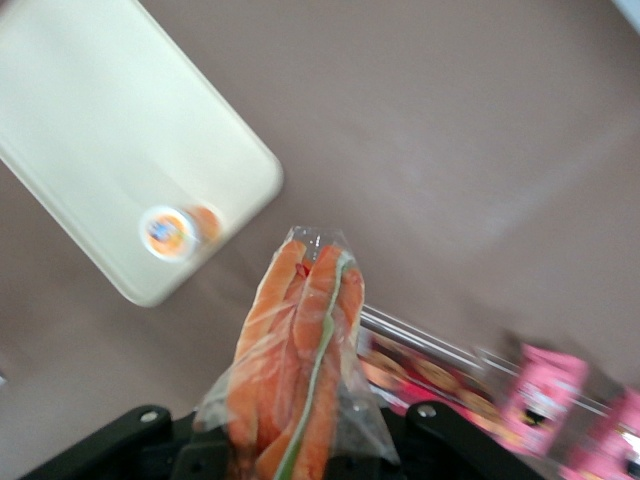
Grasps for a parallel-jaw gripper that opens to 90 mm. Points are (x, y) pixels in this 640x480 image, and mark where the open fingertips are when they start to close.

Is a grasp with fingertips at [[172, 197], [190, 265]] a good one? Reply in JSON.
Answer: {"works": true}

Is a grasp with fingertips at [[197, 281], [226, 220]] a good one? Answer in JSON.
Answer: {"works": false, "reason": "slips"}

